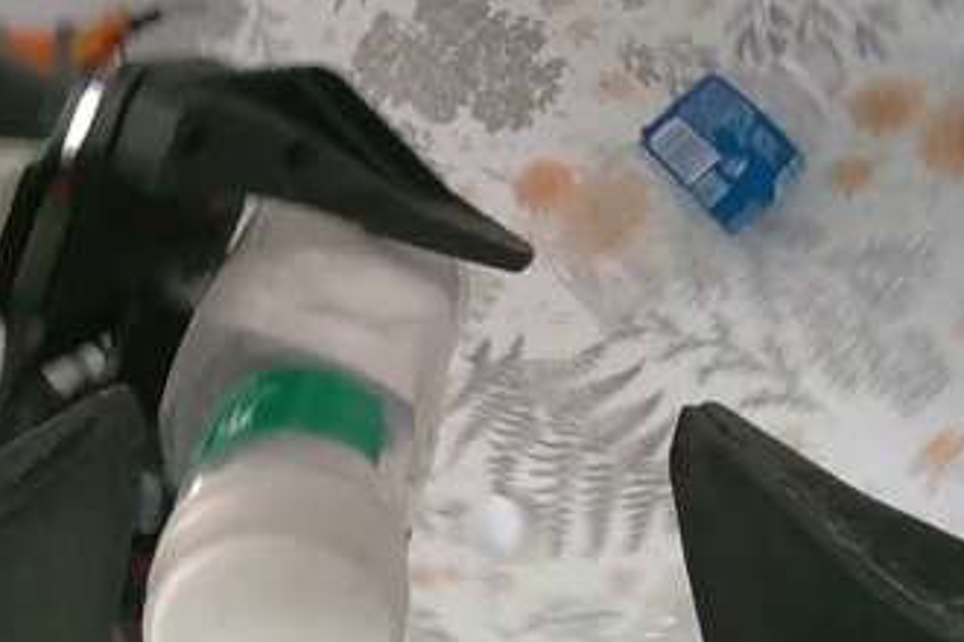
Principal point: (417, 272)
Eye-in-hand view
### Suppose the camera sits at the origin with axes x right, y down, z forward. Where, in cm, is the bottle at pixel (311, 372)?
(-2.0, 1.8, 21.2)

### Work out the vector from the gripper's fingertips to the blue label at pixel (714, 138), giving x, y, z in cm along the camera axes x right, y down, z forward.
(13.1, -7.8, 35.1)

